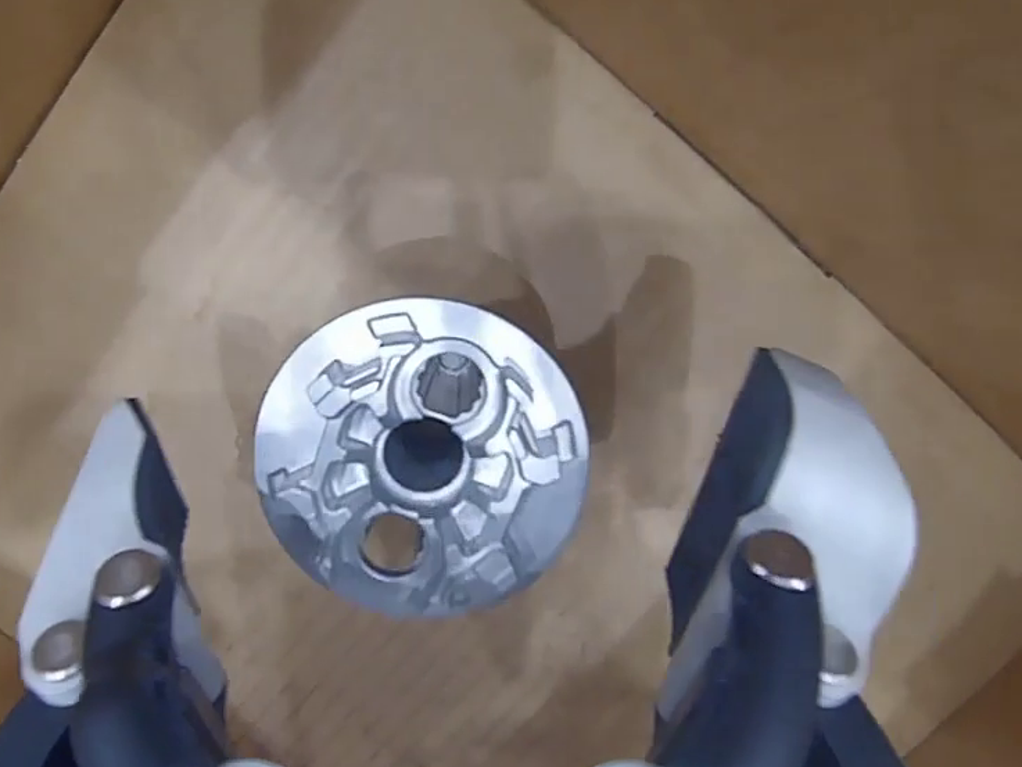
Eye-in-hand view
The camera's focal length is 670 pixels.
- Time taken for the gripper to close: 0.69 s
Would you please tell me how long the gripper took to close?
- The gripper took 0.69 s to close.
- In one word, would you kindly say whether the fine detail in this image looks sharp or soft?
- Soft
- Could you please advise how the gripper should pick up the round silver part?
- Centre the open jaws around its outer rim and close them gently from both sides.
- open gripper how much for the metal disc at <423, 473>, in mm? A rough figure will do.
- Around 60 mm
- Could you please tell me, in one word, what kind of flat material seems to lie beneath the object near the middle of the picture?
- Cardboard
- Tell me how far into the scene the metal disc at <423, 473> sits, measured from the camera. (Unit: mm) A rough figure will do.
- Around 120 mm
